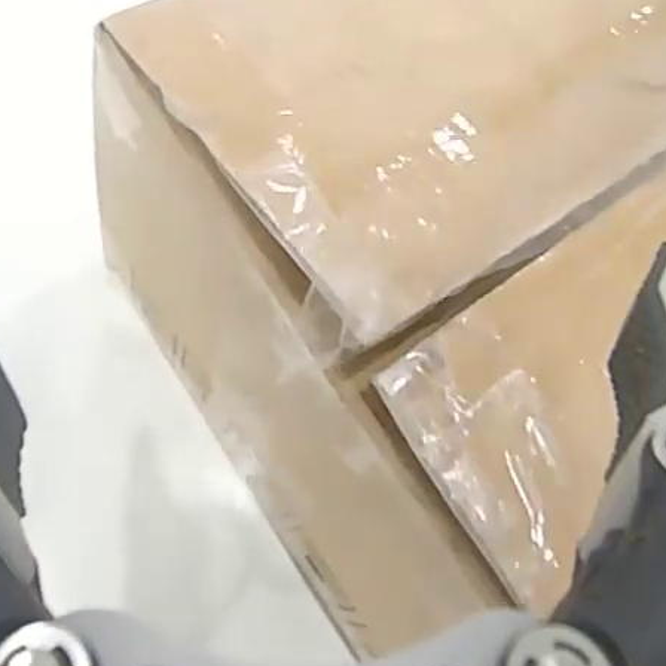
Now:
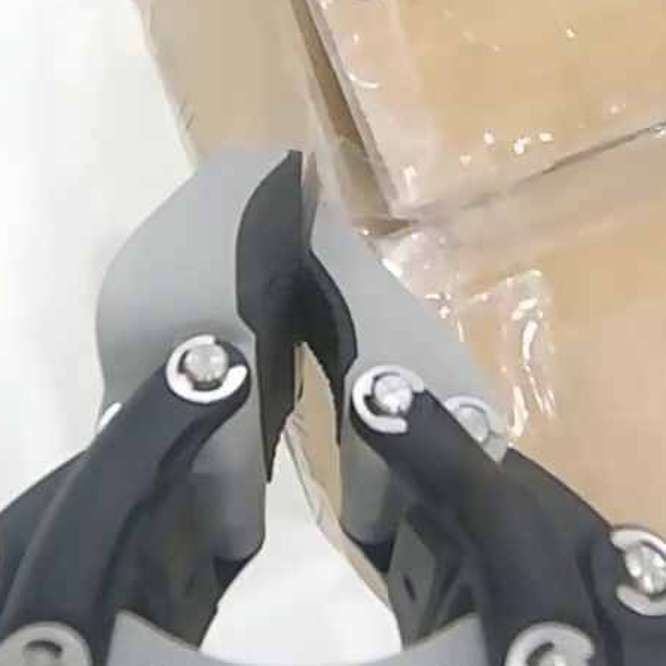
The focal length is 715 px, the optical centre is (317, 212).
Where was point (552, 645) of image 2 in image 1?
on the gripper
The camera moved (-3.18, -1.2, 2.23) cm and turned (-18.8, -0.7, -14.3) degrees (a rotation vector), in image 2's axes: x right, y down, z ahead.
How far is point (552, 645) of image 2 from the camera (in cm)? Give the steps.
In image 1: it moves with the camera, so can't triangulate
Depth by eye ≈ 5.9 cm
